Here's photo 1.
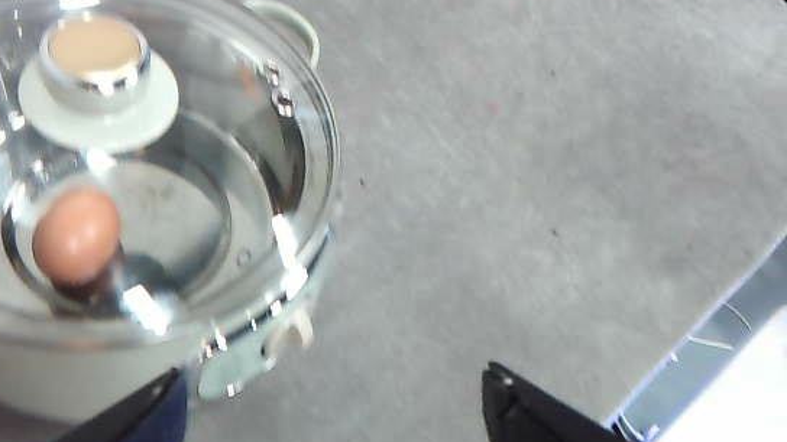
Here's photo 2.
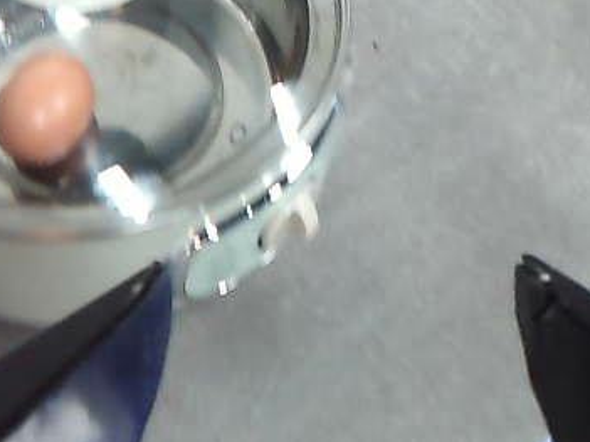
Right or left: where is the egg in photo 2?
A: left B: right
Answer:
A
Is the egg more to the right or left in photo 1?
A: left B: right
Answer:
A
